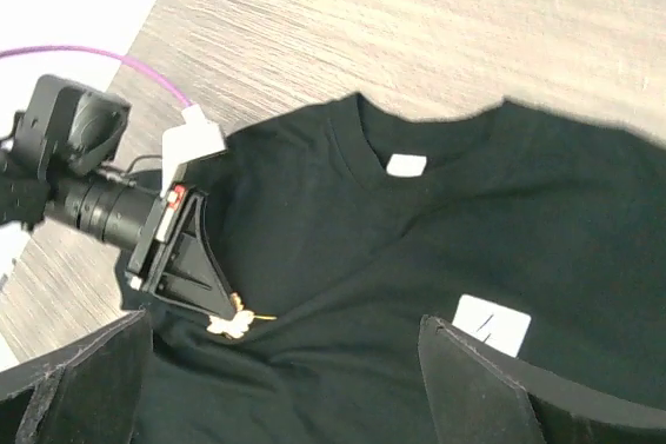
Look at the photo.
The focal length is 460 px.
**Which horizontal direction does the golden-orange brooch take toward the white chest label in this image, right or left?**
right

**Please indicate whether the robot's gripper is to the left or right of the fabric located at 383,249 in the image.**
left

